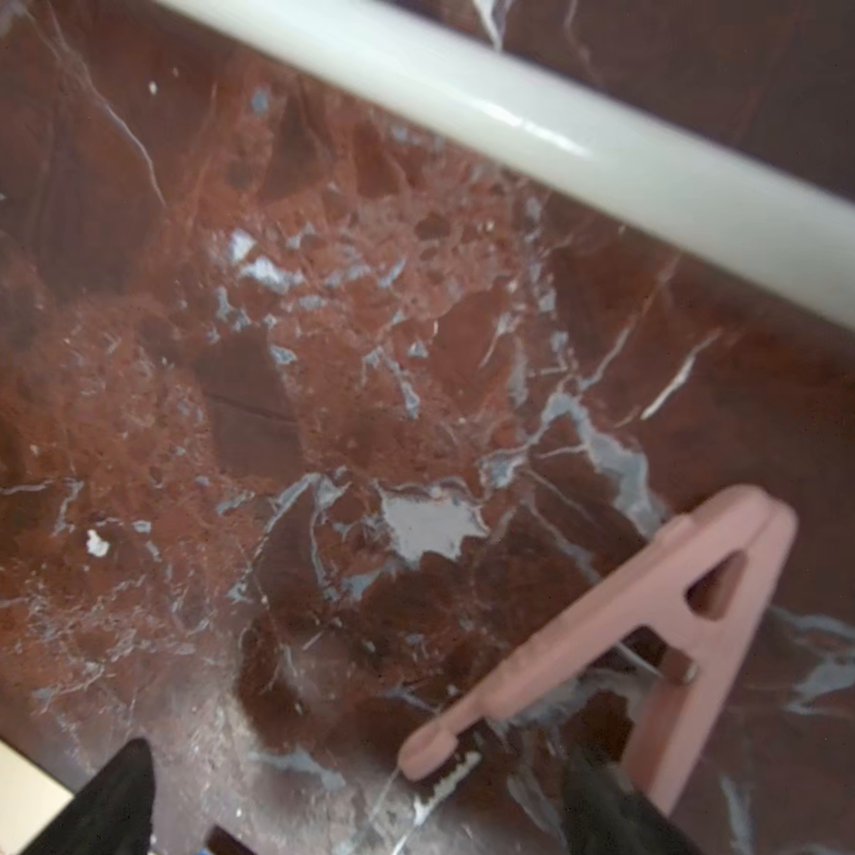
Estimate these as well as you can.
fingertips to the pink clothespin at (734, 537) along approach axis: 13 mm
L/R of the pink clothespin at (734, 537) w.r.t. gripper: right
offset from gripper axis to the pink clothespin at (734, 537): right: 65 mm, up: 37 mm
